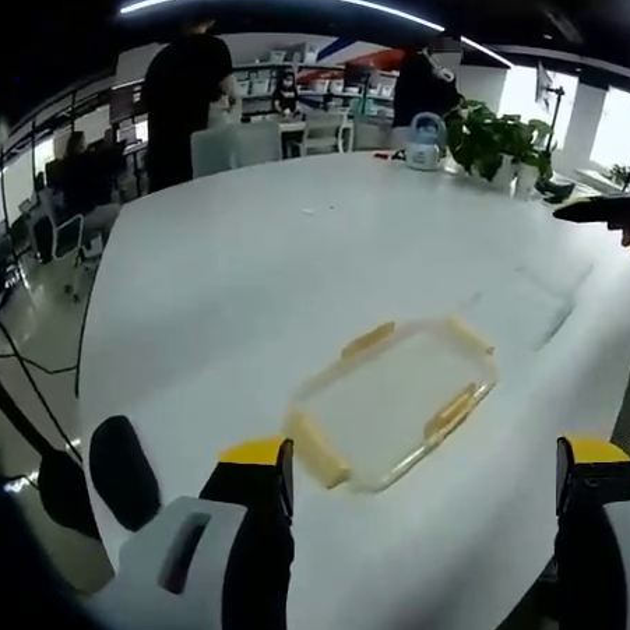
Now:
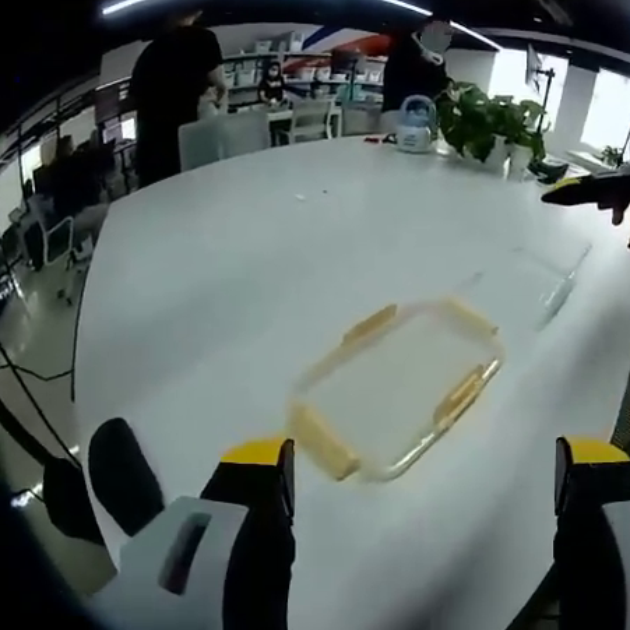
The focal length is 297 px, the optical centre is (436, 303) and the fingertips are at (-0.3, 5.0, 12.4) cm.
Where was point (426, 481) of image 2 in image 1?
[417, 493]
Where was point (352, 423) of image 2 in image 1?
[346, 435]
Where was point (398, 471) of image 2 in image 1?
[388, 483]
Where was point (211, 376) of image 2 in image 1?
[214, 380]
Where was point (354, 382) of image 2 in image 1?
[350, 395]
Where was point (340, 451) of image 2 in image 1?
[332, 461]
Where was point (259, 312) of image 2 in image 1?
[263, 322]
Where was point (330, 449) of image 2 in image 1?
[323, 458]
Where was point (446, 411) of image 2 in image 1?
[436, 427]
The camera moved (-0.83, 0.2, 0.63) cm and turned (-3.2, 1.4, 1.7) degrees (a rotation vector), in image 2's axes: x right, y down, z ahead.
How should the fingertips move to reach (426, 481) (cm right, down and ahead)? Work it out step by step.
In image 1: (417, 493)
Lens distortion: too large to triangulate
Depth by eye ≈ 17.4 cm
Right of the camera ≈ -0.7 cm
Down from the camera ≈ 12.0 cm
From the fingertips = (right, down, depth) - fingertips = (-0.7, 12.0, 17.4) - (-0.3, 5.0, 12.4) = (-0.4, 7.0, 5.0) cm
Between the fingers? no
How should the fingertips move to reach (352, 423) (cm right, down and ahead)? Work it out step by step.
In image 1: (346, 435)
Lens distortion: too large to triangulate
Depth by eye ≈ 19.7 cm
Right of the camera ≈ -6.1 cm
Down from the camera ≈ 8.7 cm
From the fingertips = (right, down, depth) - fingertips = (-6.1, 8.7, 19.7) - (-0.3, 5.0, 12.4) = (-5.8, 3.7, 7.3) cm
Between the fingers? no
